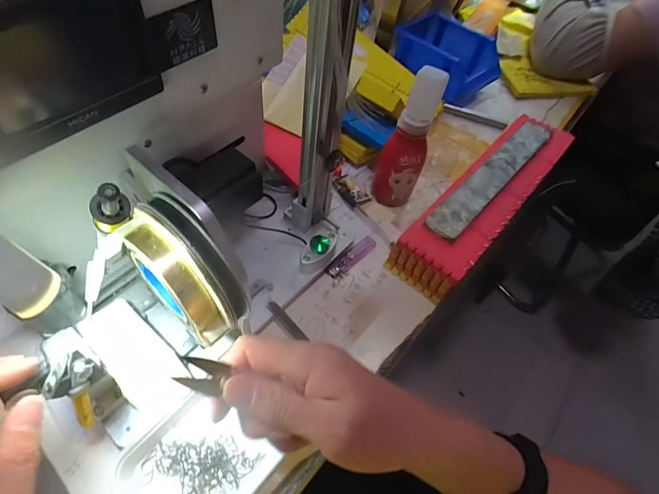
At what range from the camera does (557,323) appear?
4.186 ft

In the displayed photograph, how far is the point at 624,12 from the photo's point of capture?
73.4 cm

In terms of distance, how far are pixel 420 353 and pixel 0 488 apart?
5.046ft

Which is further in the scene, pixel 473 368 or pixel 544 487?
pixel 473 368

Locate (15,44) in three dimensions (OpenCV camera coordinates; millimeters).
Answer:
(-184, -119, 198)

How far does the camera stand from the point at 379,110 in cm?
57.3

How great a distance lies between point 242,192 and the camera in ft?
1.377

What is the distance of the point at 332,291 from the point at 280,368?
0.230 m

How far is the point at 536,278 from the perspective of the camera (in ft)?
3.942

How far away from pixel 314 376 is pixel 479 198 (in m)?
0.349

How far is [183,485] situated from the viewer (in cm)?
32.3

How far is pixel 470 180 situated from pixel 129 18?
1.377 feet

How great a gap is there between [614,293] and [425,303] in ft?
2.927

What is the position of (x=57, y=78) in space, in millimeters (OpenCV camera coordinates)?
(-177, -109, 224)

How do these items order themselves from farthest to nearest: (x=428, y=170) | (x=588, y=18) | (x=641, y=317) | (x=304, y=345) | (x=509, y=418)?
1. (x=509, y=418)
2. (x=641, y=317)
3. (x=588, y=18)
4. (x=428, y=170)
5. (x=304, y=345)

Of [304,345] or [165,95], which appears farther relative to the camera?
[165,95]

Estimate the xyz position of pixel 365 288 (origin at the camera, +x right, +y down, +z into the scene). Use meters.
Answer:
(0.042, 0.053, 0.474)

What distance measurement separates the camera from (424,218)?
1.522 ft

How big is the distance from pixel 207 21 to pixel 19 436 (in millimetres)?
318

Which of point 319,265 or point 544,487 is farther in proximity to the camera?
point 319,265

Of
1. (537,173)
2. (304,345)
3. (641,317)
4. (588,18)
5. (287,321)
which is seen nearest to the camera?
(304,345)

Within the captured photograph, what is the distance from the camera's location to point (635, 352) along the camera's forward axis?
1.214 metres

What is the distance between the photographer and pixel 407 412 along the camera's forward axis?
251 millimetres
